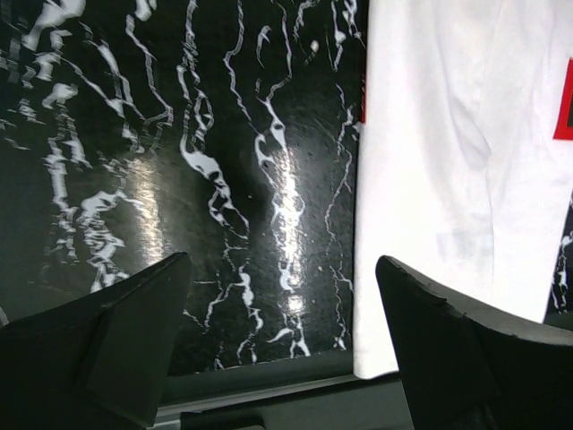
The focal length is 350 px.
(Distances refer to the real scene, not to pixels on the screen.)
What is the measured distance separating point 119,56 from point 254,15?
9.8 centimetres

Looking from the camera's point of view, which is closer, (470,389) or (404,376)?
(470,389)

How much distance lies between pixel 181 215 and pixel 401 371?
196 millimetres

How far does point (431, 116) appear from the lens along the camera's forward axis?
28.3 cm

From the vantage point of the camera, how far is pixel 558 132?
0.31 metres

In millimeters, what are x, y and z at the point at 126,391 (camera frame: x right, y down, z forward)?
(-43, 46, 92)

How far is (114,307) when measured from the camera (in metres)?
0.09

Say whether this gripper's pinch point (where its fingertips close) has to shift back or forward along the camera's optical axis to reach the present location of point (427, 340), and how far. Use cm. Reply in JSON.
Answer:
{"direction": "back", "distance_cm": 5.0}

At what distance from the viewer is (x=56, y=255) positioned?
0.25 metres

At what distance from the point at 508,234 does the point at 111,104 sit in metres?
0.35

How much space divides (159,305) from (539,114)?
34.4 centimetres

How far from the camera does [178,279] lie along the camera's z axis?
13.5 centimetres

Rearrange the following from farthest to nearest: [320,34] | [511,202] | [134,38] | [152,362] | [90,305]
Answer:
[511,202] > [320,34] > [134,38] > [152,362] > [90,305]

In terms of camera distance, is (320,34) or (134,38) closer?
(134,38)

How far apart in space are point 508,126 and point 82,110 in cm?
33.7

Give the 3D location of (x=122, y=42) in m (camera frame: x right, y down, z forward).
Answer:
(-0.112, -0.119, 0.235)

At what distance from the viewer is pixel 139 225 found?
0.26 metres

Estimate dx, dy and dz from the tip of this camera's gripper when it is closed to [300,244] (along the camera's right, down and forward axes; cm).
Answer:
(1.2, 0.2, 13.9)

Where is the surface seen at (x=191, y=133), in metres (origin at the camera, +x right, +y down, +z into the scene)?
(-0.071, -0.062, 0.255)

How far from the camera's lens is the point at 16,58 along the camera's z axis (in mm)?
225

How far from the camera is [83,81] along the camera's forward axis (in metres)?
0.23

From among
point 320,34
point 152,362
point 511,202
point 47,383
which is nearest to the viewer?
point 47,383

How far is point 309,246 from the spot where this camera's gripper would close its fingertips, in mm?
142

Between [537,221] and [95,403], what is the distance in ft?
1.22

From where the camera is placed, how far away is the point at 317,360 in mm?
315

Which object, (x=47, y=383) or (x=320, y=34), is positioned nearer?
(x=47, y=383)

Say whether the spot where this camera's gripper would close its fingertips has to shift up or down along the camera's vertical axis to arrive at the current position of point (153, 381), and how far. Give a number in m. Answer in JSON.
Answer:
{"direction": "down", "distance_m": 0.033}
